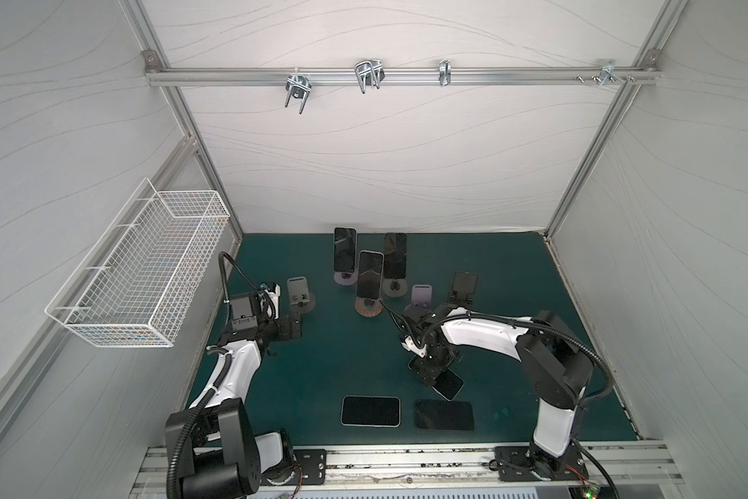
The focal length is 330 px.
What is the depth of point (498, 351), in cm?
57.3
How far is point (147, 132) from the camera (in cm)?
78.6
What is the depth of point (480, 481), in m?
0.742
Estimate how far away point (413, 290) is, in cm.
95.6
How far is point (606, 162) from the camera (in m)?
0.980
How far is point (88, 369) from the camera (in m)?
0.619
